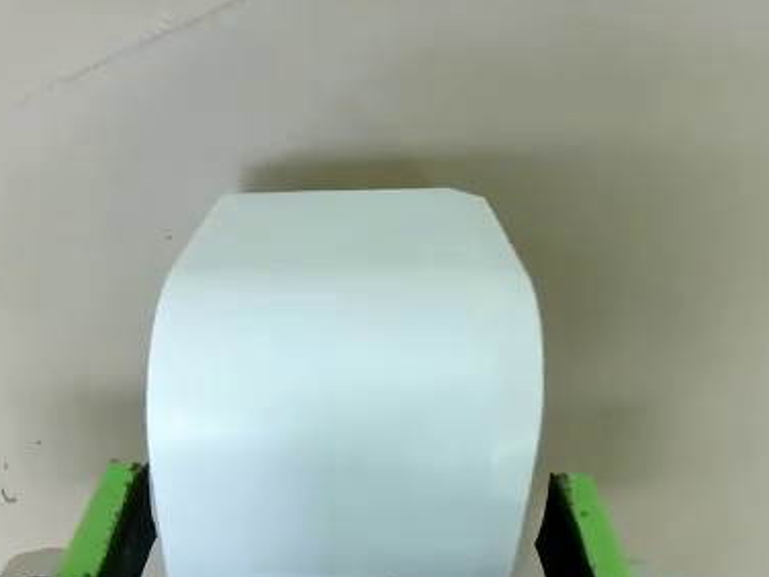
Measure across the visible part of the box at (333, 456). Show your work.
Physical span ≈ 4.7 cm
Edges: (148, 456), (536, 456)
Span in pixels = 536 - 148 = 388 px
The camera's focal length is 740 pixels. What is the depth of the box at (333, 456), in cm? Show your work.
Depth = focal length * physical span / span in pixels = 740 * 4.7 / 388 = 9.0 cm
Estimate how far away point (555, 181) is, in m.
0.144
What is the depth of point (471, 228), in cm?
10.1
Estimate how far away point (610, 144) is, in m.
0.141
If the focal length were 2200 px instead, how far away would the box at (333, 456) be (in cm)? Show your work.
Depth = focal length * physical span / span in pixels = 2200 * 4.7 / 388 = 26.6 cm
